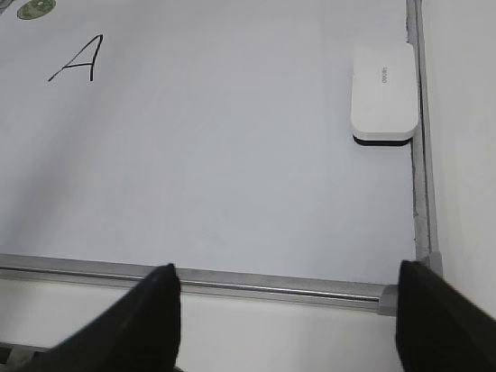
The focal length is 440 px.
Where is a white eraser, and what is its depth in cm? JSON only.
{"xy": [385, 96], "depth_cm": 43.5}
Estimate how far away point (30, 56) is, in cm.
56.2
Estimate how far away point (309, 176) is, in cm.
41.1
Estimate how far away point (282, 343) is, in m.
0.33
